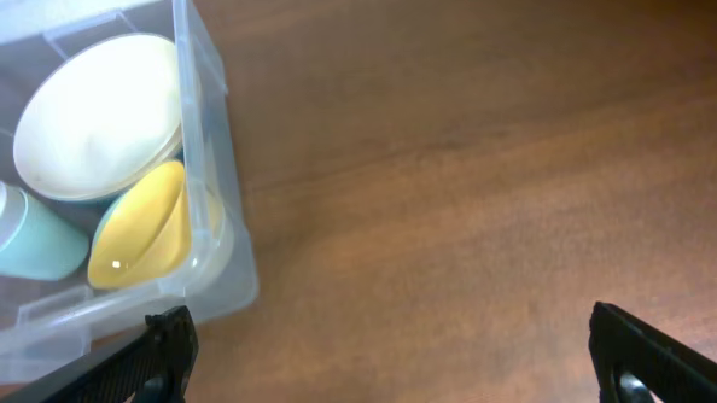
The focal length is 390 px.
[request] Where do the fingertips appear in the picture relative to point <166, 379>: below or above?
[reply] Above
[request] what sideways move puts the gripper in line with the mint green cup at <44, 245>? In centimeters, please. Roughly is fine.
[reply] Left by 31cm
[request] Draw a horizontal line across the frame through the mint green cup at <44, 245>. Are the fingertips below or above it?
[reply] Below
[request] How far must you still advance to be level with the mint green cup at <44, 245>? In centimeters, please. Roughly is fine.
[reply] 22cm
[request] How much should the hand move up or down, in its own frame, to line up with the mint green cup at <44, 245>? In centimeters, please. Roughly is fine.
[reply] Down by 13cm
